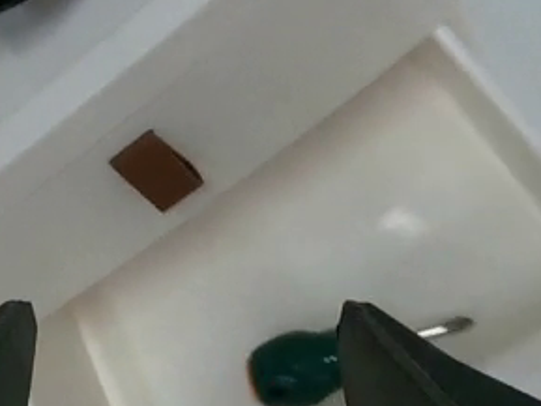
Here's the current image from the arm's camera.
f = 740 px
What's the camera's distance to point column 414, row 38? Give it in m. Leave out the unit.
0.300
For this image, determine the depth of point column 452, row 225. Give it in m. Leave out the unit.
0.341
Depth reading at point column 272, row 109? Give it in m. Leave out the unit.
0.286
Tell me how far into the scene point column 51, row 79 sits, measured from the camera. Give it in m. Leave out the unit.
0.252
